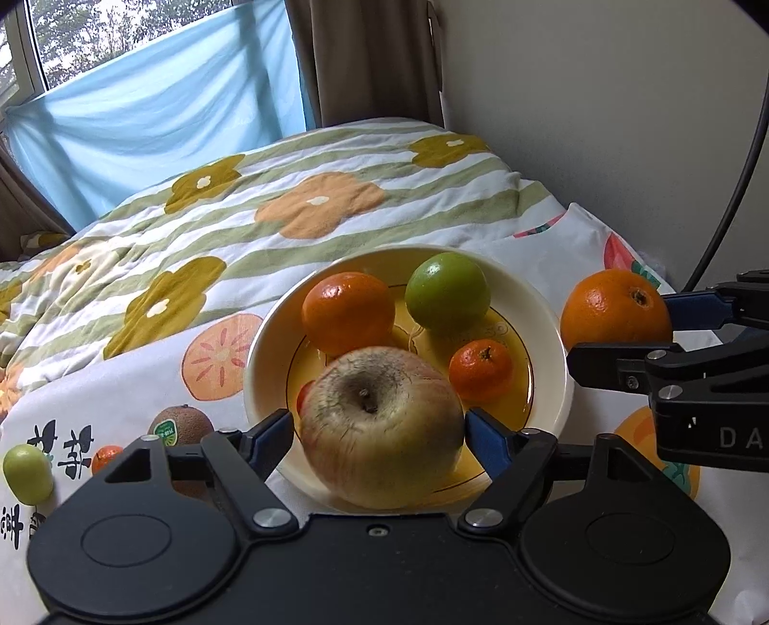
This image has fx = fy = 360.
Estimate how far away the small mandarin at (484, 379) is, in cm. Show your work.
True span ≈ 3.8 cm
Edges: (470, 341), (492, 401)
Span in the image = √((492 − 470)² + (401 − 341)²) = 64 px
Distance from the camera = focal length × true span ÷ span in the image = 360 × 3.8 ÷ 64 = 21.4 cm
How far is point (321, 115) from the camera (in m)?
1.196
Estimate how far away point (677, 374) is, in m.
0.075
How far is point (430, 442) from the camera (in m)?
0.114
